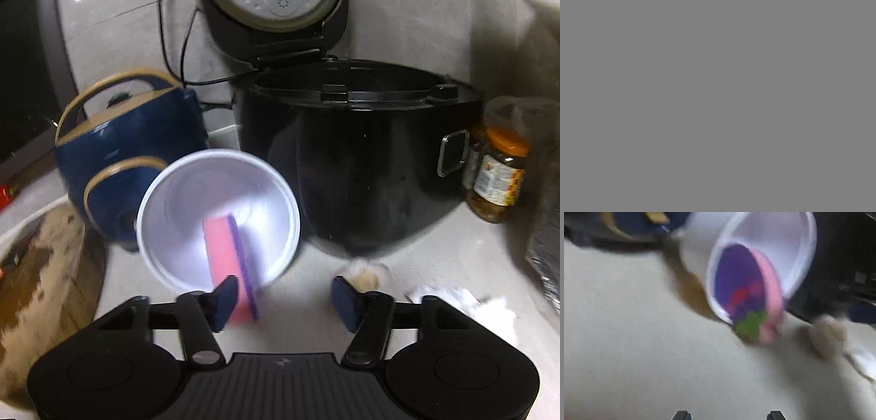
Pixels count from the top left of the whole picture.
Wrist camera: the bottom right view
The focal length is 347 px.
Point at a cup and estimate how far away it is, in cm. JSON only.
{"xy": [775, 231], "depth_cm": 38.6}
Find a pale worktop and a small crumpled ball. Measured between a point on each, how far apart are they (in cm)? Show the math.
Pale worktop: pixel (643, 363), depth ≈ 26.7 cm
Small crumpled ball: pixel (826, 335), depth ≈ 39.9 cm
Offset in the image plane ≈ 18.5 cm
Depth offset = 39.9 − 26.7 = 13.2 cm
Distance = √(offset in the image plane² + depth offset²) = √(18.5² + 13.2²) = 22.7 cm
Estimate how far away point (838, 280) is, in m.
0.406
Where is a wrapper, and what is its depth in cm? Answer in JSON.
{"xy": [754, 303], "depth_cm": 34.1}
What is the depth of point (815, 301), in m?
0.426
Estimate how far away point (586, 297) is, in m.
0.288
